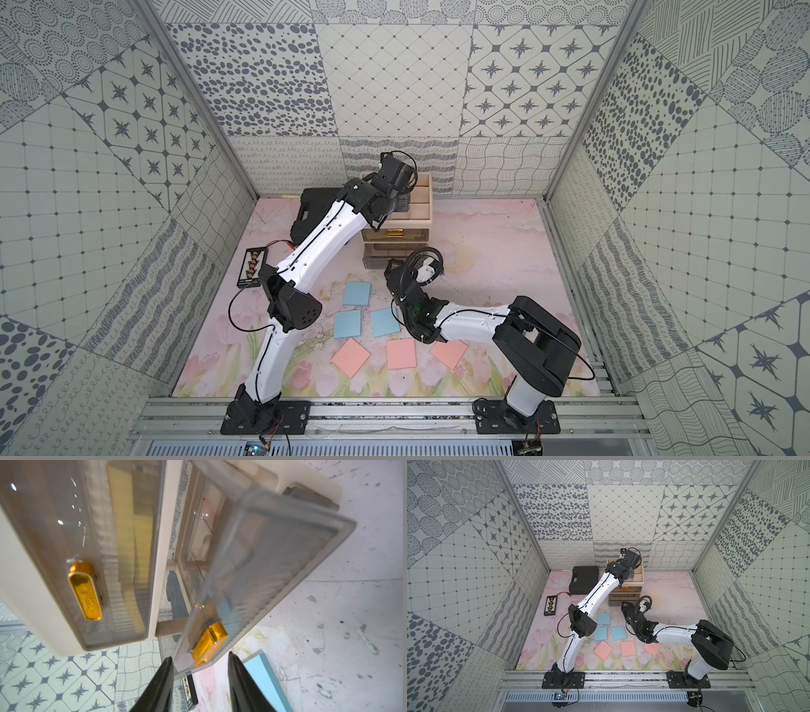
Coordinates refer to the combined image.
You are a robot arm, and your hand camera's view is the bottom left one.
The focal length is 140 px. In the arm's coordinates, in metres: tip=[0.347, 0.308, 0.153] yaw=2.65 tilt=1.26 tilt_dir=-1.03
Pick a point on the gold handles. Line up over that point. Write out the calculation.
Gold handles: pixel (86, 590)
Spot straight below the gripper: (325, 640)
Offset right in the image ≈ -0.040 m
Offset up in the image ≈ 0.045 m
Image right, in the arm's axes = (cos(yaw), sin(yaw)) = (cos(2.65), sin(2.65)) = (-0.882, 0.472)
Image up, in the arm's axes = (-sin(yaw), cos(yaw)) = (-0.472, -0.882)
Move = offset right × image right + offset up × image up = -0.040 × (-0.882, 0.472) + 0.045 × (-0.472, -0.882) = (0.014, -0.059) m
Goal = tip + move = (0.347, 0.308) + (0.014, -0.059) = (0.361, 0.249) m
Length of the move = √(0.014² + (-0.059)²) = 0.061 m
Lined up before the move (within 0.02 m)? 0.061 ≥ 0.02, so no
